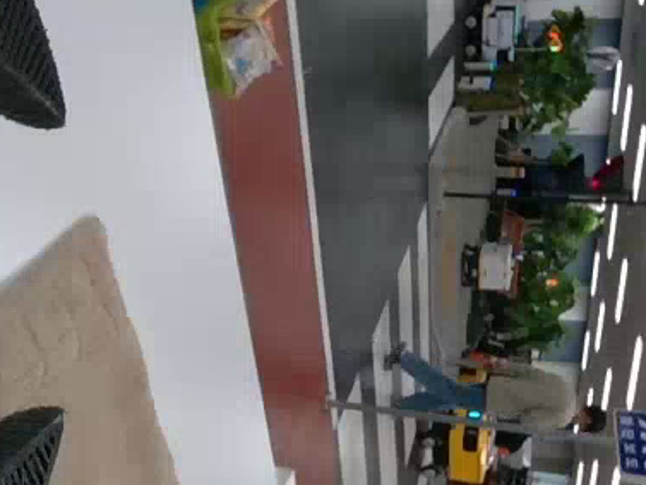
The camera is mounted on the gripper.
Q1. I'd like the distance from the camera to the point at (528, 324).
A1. about 1090.3 centimetres

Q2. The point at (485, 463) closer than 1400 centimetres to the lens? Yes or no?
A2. yes

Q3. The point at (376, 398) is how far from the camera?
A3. about 517.4 centimetres

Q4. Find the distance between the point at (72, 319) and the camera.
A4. about 39.7 centimetres

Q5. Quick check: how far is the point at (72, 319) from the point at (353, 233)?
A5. about 389.9 centimetres

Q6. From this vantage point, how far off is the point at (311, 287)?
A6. about 350.5 centimetres

